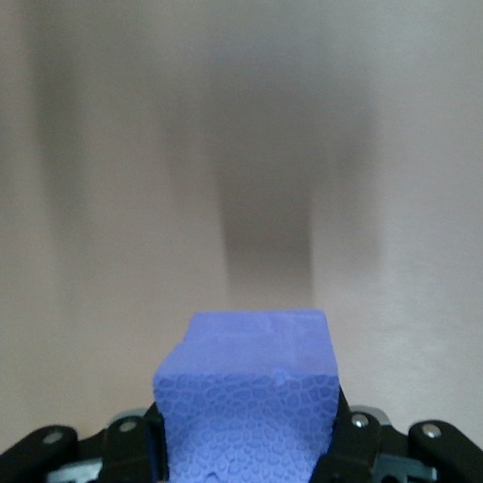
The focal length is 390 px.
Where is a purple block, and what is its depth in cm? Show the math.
Location: (247, 387)
Edge pixels: (155, 396), (337, 396)
Span in the image = 337 − 155 = 182 px
Physical span ≈ 5.5 cm
Distance = focal length × physical span / span in the image = 390 × 5.5 / 182 = 11.8 cm
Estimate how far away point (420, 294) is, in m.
0.26
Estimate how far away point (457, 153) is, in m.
0.25
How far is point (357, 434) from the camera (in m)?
0.11
